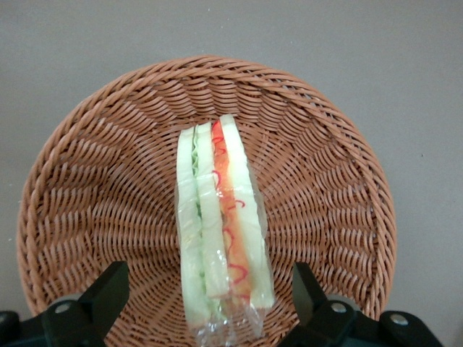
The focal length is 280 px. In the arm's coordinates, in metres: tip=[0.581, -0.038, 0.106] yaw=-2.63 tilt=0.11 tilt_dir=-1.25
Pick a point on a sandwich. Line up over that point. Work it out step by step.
Sandwich: at (220, 224)
Where the gripper would land: (212, 267)
Error right in the image ≈ 0.005 m
Error up in the image ≈ 0.026 m
Image right, in the arm's axes = (cos(yaw), sin(yaw)) = (cos(-2.63), sin(-2.63)) = (-0.872, -0.490)
Image up, in the arm's axes = (-sin(yaw), cos(yaw)) = (0.490, -0.872)
Move = error right · image right + error up · image up = 0.005 · (-0.872, -0.490) + 0.026 · (0.490, -0.872) = (0.008, -0.025) m
Goal = tip + move = (0.581, -0.038) + (0.008, -0.025) = (0.589, -0.063) m
Distance to move = √(0.008² + (-0.025)²) = 0.026 m
Lined up to begin with (within 0.02 m)? 0.026 ≥ 0.02, so no
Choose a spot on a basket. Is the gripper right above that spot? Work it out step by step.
Basket: at (94, 180)
Where the gripper would land: (212, 267)
Error right in the image ≈ -0.107 m
Error up in the image ≈ 0.046 m
Image right, in the arm's axes = (cos(yaw), sin(yaw)) = (cos(-2.63), sin(-2.63)) = (-0.872, -0.490)
Image up, in the arm's axes = (-sin(yaw), cos(yaw)) = (0.490, -0.872)
Move = error right · image right + error up · image up = -0.107 · (-0.872, -0.490) + 0.046 · (0.490, -0.872) = (0.116, 0.012) m
Goal = tip + move = (0.581, -0.038) + (0.116, 0.012) = (0.697, -0.026) m
Distance to move = √(0.116² + 0.012²) = 0.117 m
Lined up (within 0.02 m)? 0.117 ≥ 0.02, so no
